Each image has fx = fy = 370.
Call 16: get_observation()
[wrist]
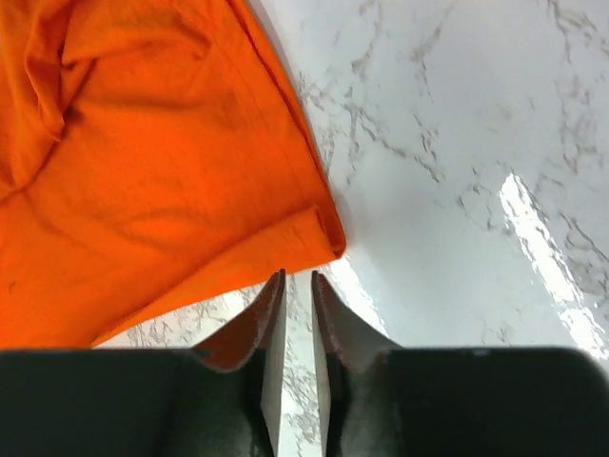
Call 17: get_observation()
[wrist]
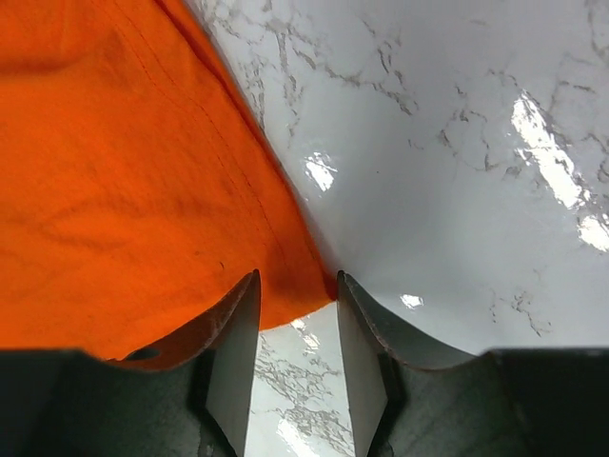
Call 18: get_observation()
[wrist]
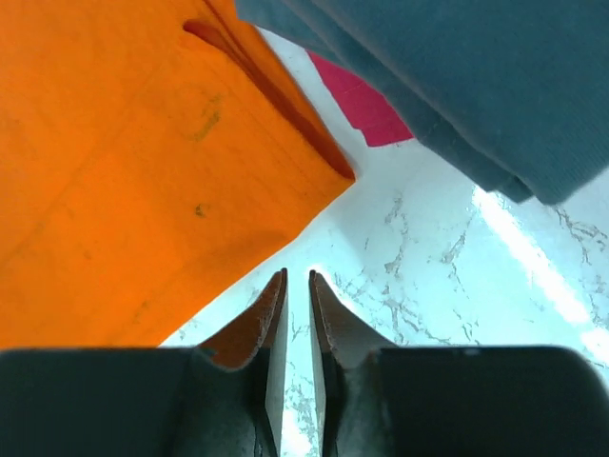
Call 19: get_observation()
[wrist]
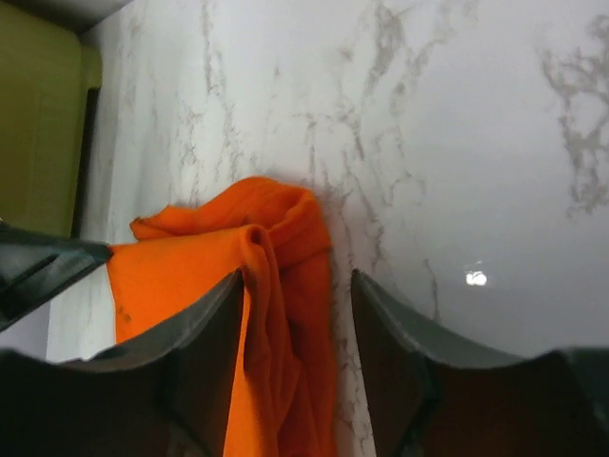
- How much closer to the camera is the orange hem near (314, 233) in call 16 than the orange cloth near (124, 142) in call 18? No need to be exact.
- 4 centimeters
